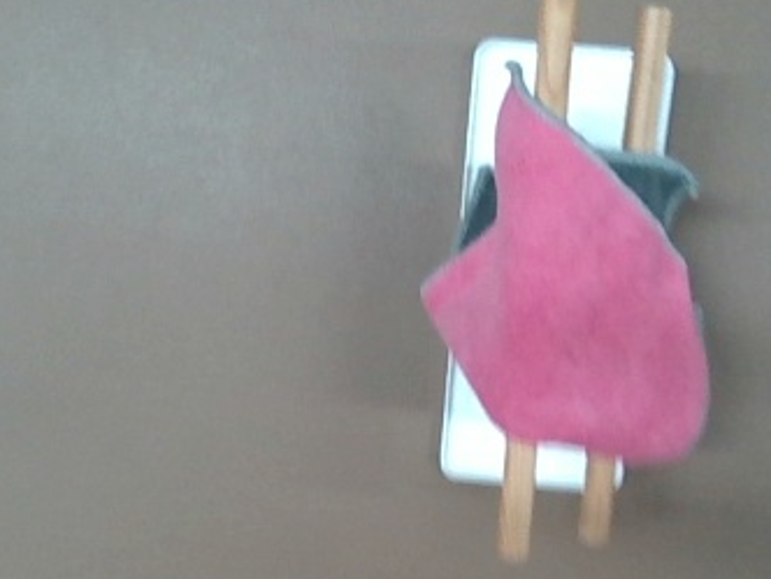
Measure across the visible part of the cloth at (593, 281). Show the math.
Real span: about 13.3 cm
Opposite edges: (529, 438), (646, 156)
Span in the image = sqrt((646 - 529)^2 + (438 - 156)^2) = 305 px
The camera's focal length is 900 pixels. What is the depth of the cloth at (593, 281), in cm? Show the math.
Depth = focal length * real span / span in the image = 900 * 13.3 / 305 = 39.2 cm
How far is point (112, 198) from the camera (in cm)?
50.7
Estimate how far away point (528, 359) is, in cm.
38.3
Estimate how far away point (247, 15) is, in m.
0.483
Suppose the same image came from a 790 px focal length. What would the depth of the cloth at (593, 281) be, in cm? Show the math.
Depth = focal length * real span / span in the image = 790 * 13.3 / 305 = 34.4 cm
